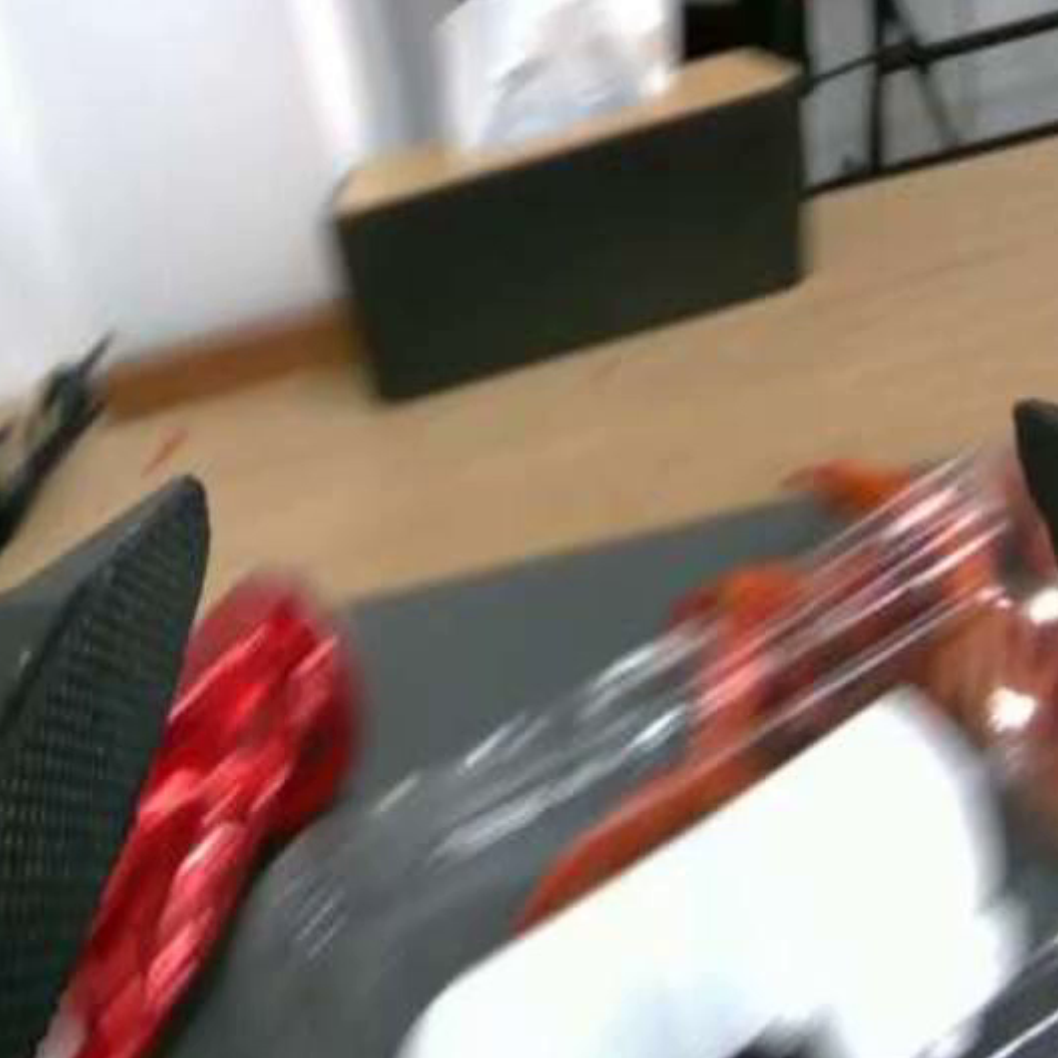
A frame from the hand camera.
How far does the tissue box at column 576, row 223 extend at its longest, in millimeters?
239

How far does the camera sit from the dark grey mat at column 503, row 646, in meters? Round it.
0.36

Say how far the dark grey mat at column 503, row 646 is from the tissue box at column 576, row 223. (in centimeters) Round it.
20

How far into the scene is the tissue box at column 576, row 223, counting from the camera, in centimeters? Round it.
50

